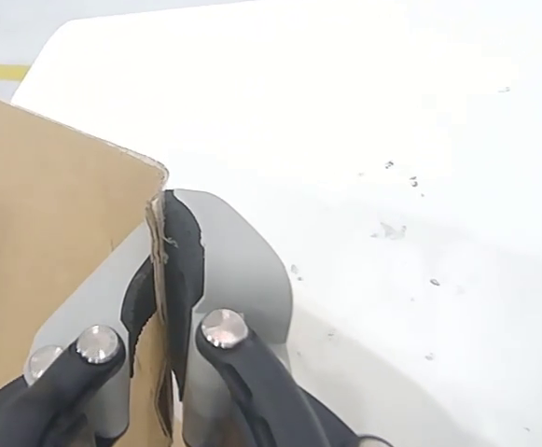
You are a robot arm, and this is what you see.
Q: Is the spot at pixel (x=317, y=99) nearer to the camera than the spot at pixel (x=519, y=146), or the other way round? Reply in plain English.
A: In the depth comparison of the spot at pixel (x=519, y=146) and the spot at pixel (x=317, y=99), the closer one is the spot at pixel (x=519, y=146).
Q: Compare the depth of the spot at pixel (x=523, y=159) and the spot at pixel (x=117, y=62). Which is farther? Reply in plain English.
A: Between the spot at pixel (x=523, y=159) and the spot at pixel (x=117, y=62), the greater distance from the camera belongs to the spot at pixel (x=117, y=62).
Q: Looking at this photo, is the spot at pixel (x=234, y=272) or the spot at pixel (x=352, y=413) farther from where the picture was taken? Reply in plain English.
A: Comparing the spot at pixel (x=234, y=272) with the spot at pixel (x=352, y=413), the object at greater depth is the spot at pixel (x=352, y=413).
